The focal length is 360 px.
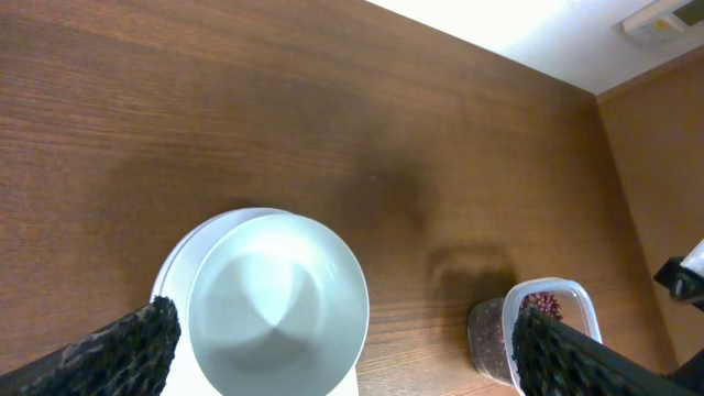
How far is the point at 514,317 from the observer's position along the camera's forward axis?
1.160 feet

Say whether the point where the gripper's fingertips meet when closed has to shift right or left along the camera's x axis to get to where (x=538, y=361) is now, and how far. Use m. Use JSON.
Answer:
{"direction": "right", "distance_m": 0.045}

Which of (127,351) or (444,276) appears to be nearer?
(127,351)

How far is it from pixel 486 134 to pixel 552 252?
0.208 metres

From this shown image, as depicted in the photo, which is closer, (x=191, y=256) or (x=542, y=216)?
(x=191, y=256)

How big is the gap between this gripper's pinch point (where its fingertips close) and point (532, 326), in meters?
0.046

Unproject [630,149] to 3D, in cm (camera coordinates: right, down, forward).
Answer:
(59.9, -10.7, 76.1)

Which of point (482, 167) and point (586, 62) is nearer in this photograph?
point (482, 167)

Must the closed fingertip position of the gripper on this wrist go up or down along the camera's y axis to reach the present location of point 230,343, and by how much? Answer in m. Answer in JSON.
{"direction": "down", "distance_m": 0.064}

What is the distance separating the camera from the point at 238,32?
1.178 ft

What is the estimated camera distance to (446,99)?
1.677 feet

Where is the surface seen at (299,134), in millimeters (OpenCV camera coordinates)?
(-54, -65, 364)

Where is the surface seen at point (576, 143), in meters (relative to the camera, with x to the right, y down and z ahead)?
(0.442, -0.108, 0.698)

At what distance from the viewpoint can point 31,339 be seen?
0.220m

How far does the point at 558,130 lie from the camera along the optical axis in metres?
0.670

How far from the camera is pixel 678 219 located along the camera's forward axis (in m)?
0.688

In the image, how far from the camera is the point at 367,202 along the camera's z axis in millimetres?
385

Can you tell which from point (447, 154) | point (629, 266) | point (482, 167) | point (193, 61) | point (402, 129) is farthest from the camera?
point (629, 266)

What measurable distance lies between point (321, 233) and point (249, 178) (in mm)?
109

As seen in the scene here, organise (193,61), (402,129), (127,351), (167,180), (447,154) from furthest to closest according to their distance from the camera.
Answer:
(447,154) > (402,129) > (193,61) > (167,180) > (127,351)

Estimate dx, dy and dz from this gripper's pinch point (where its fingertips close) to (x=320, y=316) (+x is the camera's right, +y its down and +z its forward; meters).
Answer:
(-0.024, 0.058, 0.181)

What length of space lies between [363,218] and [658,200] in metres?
0.696

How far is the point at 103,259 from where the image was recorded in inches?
9.84

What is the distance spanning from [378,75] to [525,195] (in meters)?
0.295

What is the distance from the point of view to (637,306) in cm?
64.5

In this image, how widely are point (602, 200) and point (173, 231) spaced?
747mm

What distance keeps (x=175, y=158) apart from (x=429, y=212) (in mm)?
280
